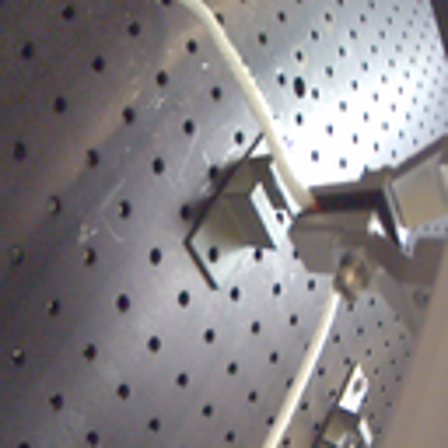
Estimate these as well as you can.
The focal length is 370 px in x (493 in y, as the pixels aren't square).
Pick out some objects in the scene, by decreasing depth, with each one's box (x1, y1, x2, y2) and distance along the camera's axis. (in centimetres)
1. metal bracket: [315, 364, 374, 448]; 26.8 cm
2. metal bracket: [186, 140, 298, 287]; 18.7 cm

